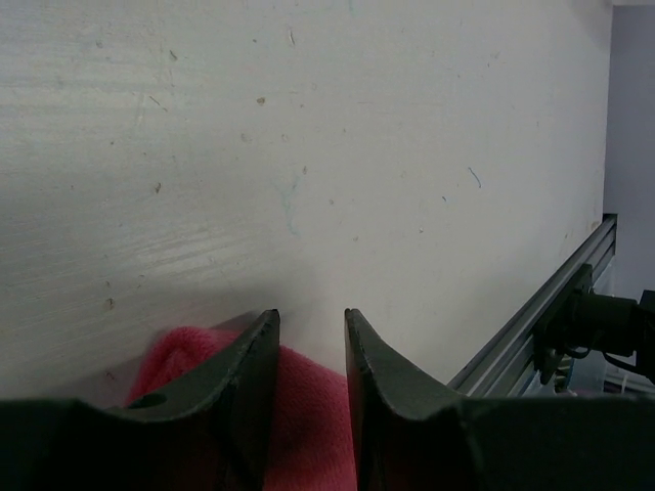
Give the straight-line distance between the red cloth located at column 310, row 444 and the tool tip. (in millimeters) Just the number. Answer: 44
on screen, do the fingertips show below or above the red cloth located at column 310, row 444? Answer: above
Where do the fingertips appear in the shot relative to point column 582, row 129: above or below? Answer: below
